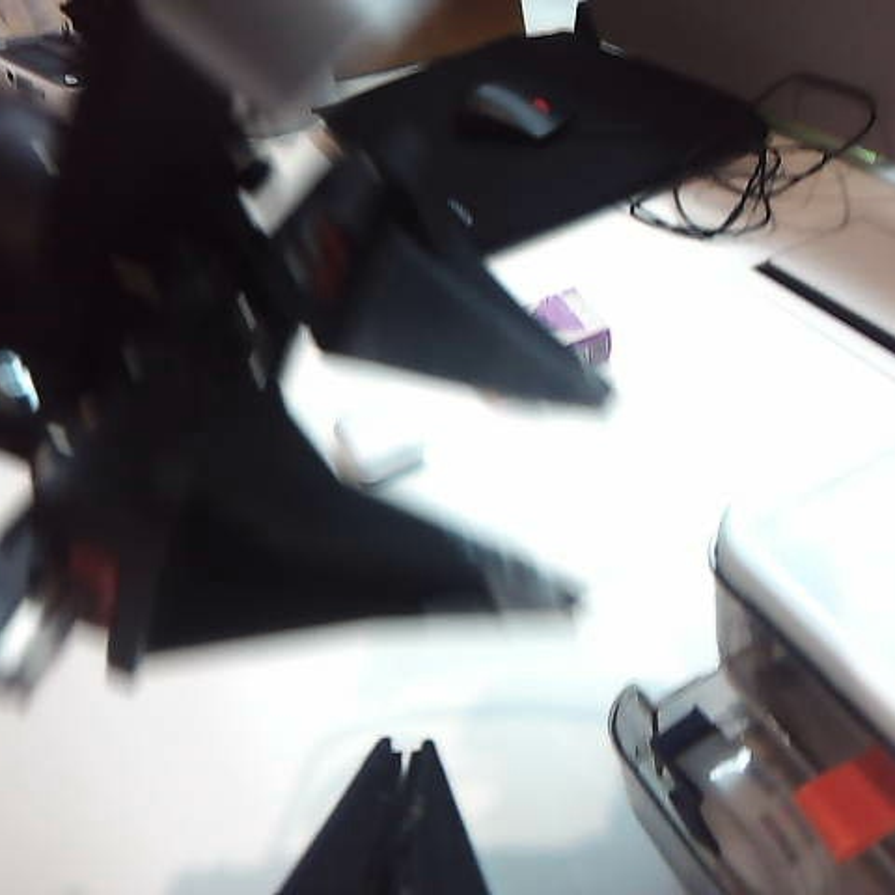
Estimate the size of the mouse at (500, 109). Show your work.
Physical size ≈ 9.2 cm
Edge pixels: (463, 105), (569, 118)
Size in the image = √((569 − 463)² + (118 − 105)²) = 107 px
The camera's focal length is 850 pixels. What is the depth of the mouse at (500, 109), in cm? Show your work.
Distance from the camera = focal length × physical size / size in the image = 850 × 9.2 / 107 = 73.1 cm
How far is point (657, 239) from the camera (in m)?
0.608
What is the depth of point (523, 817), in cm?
32.6
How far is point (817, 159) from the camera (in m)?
0.643
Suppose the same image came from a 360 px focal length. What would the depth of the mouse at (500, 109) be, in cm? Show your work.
Distance from the camera = focal length × physical size / size in the image = 360 × 9.2 / 107 = 31.0 cm
